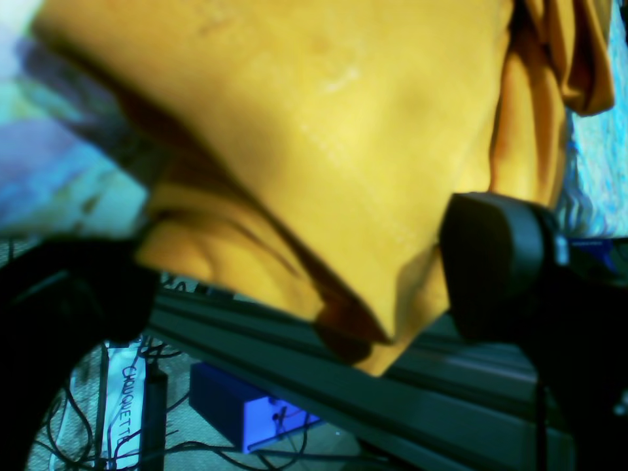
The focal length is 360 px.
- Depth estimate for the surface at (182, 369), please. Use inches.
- 31.5 in
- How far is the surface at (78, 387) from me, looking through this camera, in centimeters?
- 65.7 cm
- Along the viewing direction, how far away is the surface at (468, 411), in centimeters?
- 17.0 cm
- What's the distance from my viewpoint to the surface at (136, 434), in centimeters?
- 67.7 cm
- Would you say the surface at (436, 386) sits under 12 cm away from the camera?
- No
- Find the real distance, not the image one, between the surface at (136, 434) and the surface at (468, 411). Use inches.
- 28.4 in
